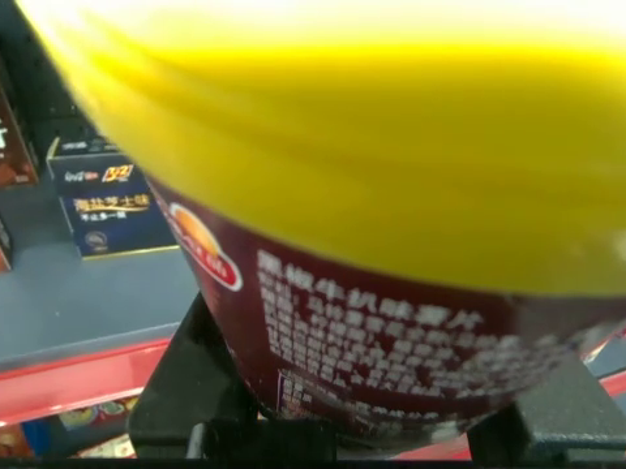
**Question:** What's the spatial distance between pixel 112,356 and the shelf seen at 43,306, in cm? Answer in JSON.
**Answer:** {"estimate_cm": 7.6}

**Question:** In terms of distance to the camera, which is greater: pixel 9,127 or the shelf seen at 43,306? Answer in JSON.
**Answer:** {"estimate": "pixel 9,127"}

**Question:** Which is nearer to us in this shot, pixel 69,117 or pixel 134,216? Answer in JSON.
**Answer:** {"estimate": "pixel 134,216"}

